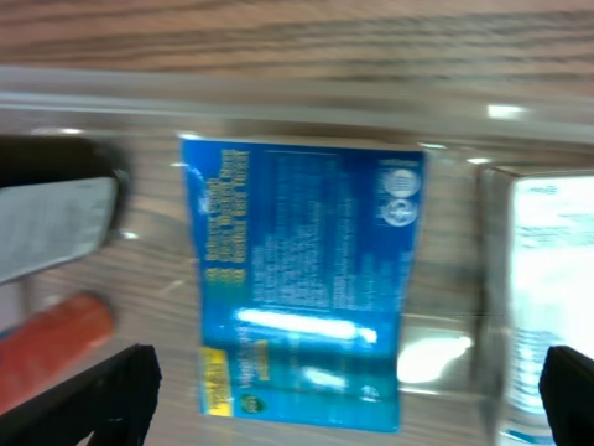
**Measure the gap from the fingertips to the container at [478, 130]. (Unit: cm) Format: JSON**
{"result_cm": 11.2}

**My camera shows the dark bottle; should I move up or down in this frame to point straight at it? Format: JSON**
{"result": "up"}

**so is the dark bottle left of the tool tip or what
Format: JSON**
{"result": true}

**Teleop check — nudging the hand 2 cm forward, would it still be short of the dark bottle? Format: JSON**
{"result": true}

